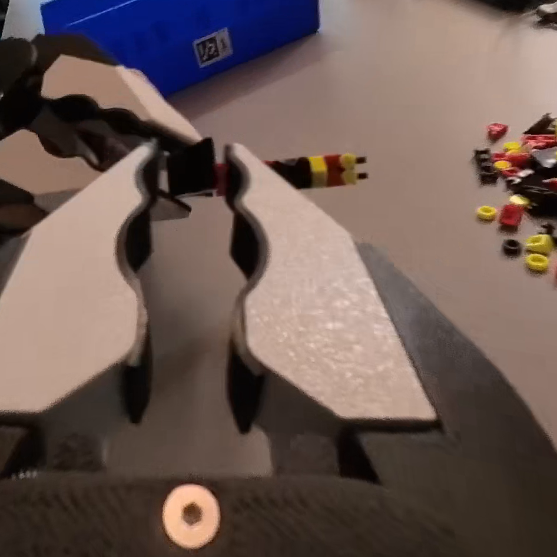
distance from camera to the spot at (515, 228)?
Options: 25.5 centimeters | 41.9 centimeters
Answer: 25.5 centimeters
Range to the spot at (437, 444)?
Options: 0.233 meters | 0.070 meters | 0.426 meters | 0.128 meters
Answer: 0.070 meters
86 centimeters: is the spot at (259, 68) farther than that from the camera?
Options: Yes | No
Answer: No
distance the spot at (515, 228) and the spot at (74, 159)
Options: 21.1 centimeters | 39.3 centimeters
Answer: 21.1 centimeters
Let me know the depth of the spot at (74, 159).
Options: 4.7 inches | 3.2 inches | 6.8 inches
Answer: 6.8 inches
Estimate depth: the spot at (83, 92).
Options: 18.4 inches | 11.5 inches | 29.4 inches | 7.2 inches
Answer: 7.2 inches
